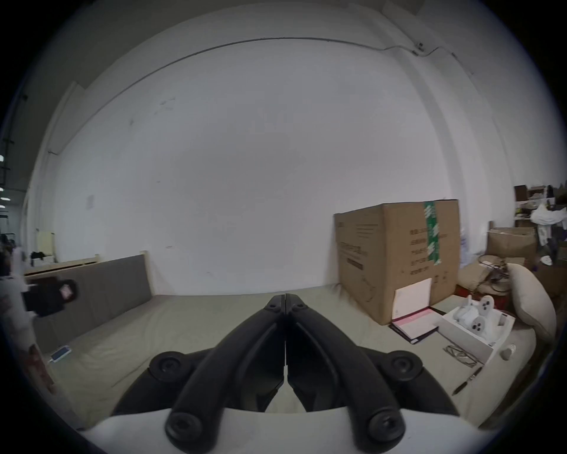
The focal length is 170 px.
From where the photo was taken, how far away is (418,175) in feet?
3.732

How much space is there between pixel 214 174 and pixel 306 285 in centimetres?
103.8

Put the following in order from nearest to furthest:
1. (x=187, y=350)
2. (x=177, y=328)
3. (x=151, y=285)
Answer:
(x=187, y=350) → (x=177, y=328) → (x=151, y=285)

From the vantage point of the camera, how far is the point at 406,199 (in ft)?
3.708

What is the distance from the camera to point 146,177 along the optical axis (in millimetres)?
1117

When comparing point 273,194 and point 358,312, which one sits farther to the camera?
point 273,194

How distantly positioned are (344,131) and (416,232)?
0.991 m

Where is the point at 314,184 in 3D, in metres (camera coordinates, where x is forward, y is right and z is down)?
(1.139, 0.221, -0.302)

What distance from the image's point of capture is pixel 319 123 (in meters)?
1.137

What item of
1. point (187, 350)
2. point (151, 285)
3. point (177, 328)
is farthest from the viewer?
point (151, 285)

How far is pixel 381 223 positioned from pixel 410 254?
18.5 centimetres

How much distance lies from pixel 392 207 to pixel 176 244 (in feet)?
4.503

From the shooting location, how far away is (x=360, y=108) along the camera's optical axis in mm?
1136

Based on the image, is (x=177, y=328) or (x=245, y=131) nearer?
(x=177, y=328)

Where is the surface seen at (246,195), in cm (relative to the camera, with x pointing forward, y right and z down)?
(113.1, -25.6, -22.0)

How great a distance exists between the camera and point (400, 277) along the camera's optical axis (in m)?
0.535

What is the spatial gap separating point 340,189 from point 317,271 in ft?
1.984

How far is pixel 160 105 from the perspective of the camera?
1.129m

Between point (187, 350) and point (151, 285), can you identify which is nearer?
point (187, 350)

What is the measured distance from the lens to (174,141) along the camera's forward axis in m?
1.127

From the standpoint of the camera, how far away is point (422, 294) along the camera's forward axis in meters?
0.527

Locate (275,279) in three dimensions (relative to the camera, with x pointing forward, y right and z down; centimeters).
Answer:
(112.9, -5.6, 36.0)

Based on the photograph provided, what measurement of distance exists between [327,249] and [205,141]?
1251 mm
